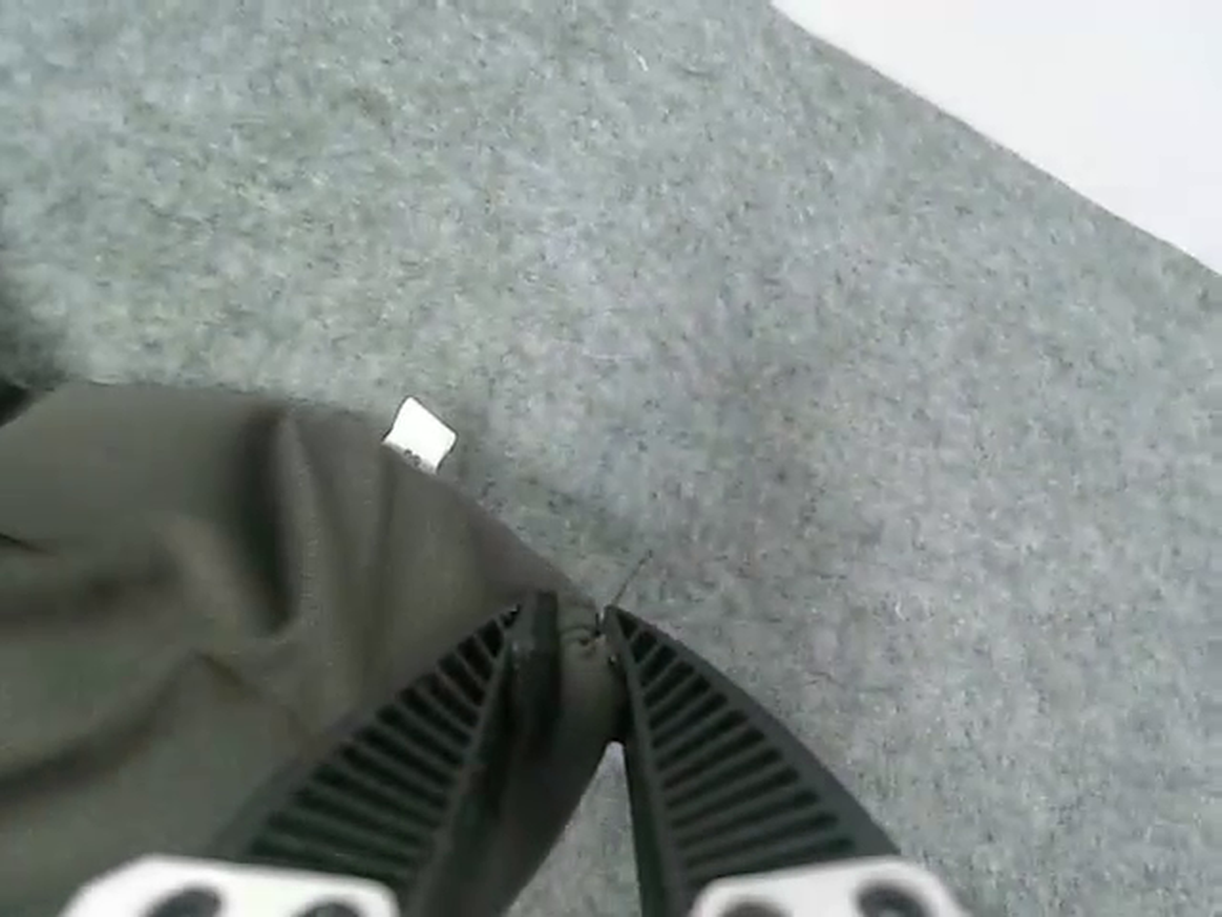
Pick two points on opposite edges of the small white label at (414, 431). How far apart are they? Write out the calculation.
True size: about 1.4 cm
Endpoints: (395, 418), (447, 454)
Apparent size = sqrt((447 - 395)^2 + (454 - 418)^2) = 63 px
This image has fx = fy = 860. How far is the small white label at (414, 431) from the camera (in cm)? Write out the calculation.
Depth = focal length * true size / apparent size = 860 * 1.4 / 63 = 19.1 cm
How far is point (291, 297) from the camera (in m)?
0.19
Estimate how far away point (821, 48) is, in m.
0.26
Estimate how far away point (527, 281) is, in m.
0.21
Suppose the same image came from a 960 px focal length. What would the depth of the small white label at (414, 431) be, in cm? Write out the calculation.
Depth = focal length * true size / apparent size = 960 * 1.4 / 63 = 21.3 cm
